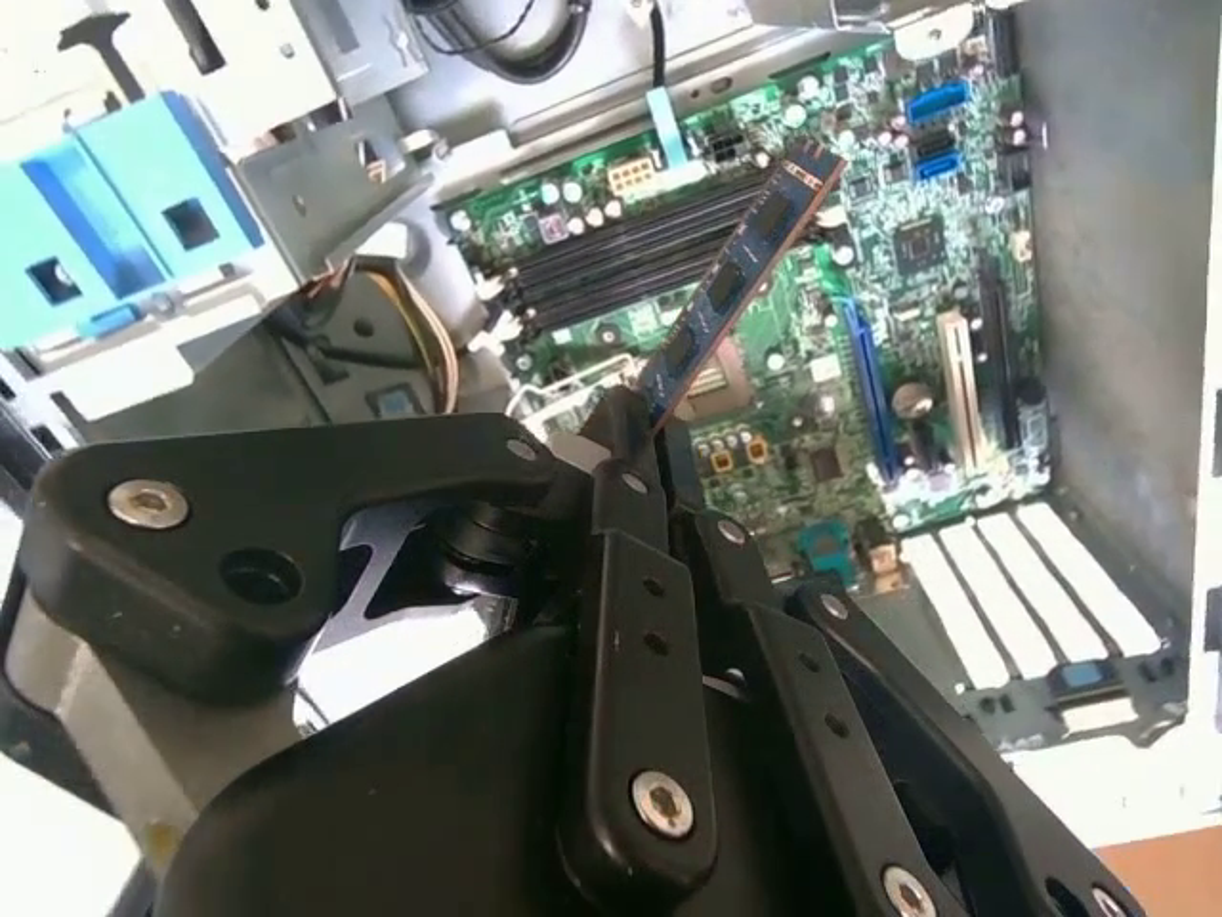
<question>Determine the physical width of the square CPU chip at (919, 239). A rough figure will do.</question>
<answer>2 centimetres</answer>
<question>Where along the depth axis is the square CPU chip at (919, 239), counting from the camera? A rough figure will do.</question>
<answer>33 centimetres</answer>
